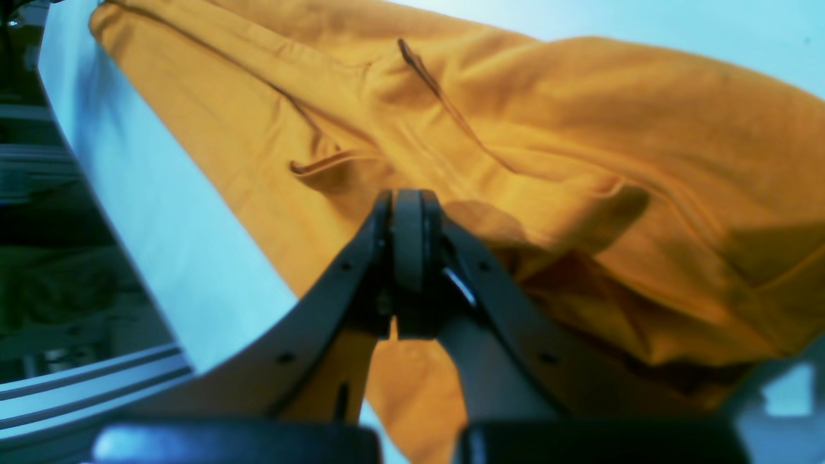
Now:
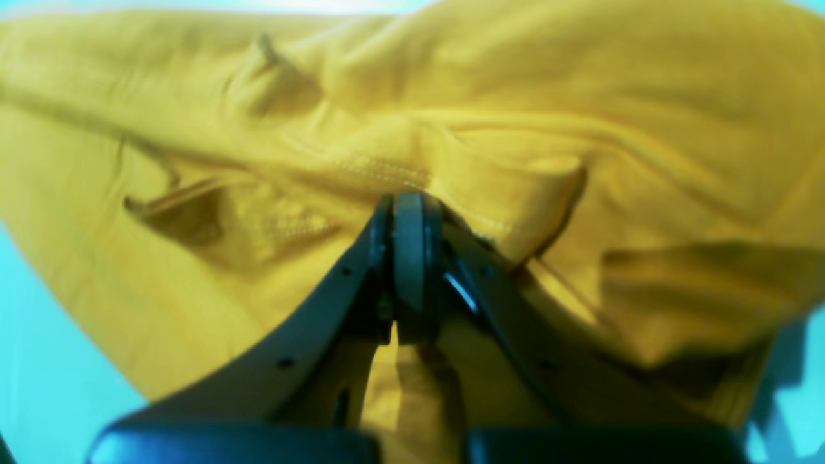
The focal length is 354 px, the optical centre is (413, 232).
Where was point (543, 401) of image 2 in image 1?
on the gripper
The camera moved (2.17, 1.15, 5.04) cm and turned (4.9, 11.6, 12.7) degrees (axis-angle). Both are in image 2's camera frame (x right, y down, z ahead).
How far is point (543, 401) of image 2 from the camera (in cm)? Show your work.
Match in image 1: it moves with the camera, so can't triangulate
Depth ≈ 5.1 cm
